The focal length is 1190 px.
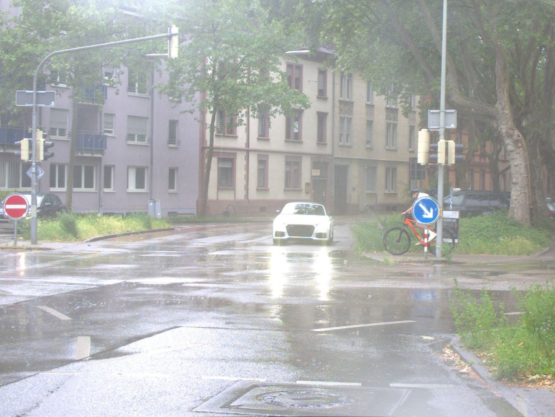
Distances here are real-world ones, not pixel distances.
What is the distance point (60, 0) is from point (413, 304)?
3165 centimetres

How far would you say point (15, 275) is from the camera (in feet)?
98.4

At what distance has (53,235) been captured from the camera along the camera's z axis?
35.4 metres

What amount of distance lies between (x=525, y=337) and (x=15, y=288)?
827 inches

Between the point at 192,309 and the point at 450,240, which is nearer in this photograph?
the point at 192,309

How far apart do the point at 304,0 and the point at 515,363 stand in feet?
108

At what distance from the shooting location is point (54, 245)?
30.0 metres

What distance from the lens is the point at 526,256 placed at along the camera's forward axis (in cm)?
2720

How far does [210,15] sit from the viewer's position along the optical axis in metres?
66.3

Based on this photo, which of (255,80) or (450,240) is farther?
(255,80)

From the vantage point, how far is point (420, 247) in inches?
1085

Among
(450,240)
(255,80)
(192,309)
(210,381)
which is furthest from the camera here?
(255,80)

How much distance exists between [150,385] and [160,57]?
60.0 m

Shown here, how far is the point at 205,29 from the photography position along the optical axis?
65443mm

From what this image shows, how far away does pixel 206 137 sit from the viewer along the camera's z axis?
239ft

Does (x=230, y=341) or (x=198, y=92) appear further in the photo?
(x=198, y=92)

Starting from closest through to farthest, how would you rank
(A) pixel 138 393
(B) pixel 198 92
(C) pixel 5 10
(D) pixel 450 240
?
(A) pixel 138 393 → (D) pixel 450 240 → (C) pixel 5 10 → (B) pixel 198 92

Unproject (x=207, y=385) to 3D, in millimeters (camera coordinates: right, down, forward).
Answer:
(-534, 1341, 9100)

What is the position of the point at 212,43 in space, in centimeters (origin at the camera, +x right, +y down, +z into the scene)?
(-349, -876, 6364)

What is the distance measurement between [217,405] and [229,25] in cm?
5642

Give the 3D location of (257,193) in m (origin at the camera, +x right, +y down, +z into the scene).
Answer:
(-1.28, -0.98, 77.60)

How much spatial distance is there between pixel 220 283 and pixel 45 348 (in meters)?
13.2

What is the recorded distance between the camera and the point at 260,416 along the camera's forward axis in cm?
793
